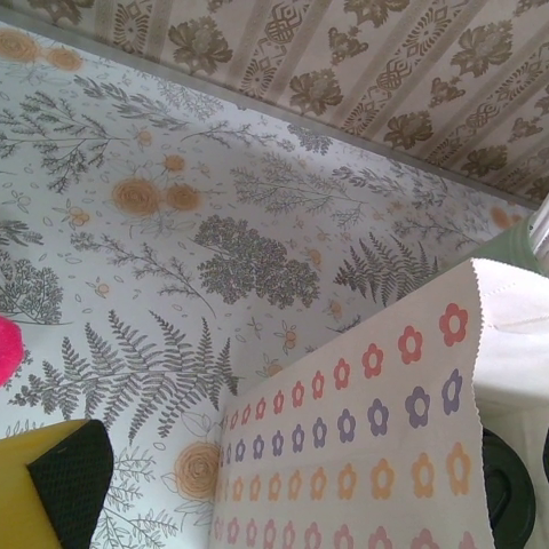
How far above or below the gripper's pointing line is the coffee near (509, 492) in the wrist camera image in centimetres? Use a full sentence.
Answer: In the gripper's frame, the coffee near (509, 492) sits relative to its pointing line, up or down, at 18.9 centimetres down.
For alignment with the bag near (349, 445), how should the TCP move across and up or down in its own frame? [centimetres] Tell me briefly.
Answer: You'd move 1.1 centimetres right and 7.4 centimetres down.
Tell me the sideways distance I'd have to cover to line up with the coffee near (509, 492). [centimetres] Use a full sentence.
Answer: Centering the tool tip on the coffee near (509, 492) calls for a sideways translation of 12.6 centimetres right.
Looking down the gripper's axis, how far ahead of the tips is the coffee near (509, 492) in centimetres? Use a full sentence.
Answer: In the pointing direction, the distance still to close between the jaws and the coffee near (509, 492) is 13.4 centimetres.
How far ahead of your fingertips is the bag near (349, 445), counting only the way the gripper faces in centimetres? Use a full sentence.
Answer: Depth-wise, along the approach, the bag near (349, 445) lies in front of the fingers by 6.8 centimetres.
